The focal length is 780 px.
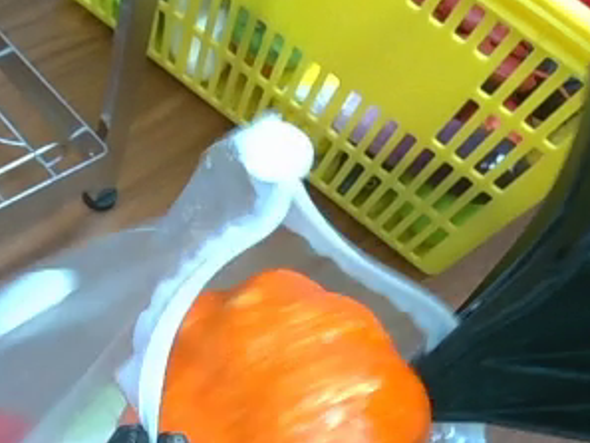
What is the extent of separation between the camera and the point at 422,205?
540 millimetres

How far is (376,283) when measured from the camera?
225mm

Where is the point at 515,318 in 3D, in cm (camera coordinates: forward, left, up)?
(22.5, -6.2, -2.8)

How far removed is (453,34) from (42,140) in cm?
28.4

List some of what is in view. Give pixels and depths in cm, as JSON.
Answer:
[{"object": "orange pumpkin", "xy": [293, 402], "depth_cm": 17.1}]

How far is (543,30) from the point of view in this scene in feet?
1.350

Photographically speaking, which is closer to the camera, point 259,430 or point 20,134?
point 259,430

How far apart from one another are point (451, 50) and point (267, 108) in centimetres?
16.1

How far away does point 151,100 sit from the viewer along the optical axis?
0.604m

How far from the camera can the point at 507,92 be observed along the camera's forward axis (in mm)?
448

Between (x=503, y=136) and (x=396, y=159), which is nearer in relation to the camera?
(x=503, y=136)

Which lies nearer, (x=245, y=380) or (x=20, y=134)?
(x=245, y=380)

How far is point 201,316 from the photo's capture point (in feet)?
0.623

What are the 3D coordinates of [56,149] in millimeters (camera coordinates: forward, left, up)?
(543, 169, 51)

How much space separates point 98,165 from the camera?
0.480 meters

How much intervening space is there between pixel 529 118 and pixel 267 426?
0.336 metres

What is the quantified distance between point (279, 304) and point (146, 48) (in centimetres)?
27.8

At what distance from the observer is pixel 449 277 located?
1.988 ft
